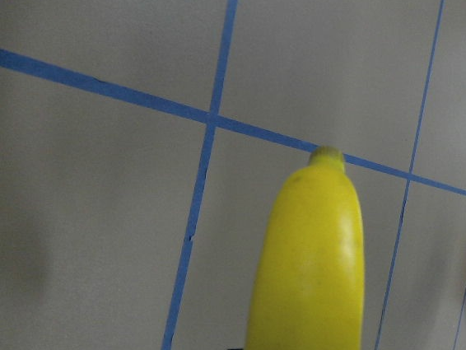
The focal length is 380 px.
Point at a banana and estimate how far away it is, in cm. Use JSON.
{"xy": [308, 290], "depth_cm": 11.2}
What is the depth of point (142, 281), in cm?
30.4
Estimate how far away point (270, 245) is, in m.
0.126
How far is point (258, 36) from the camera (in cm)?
35.4
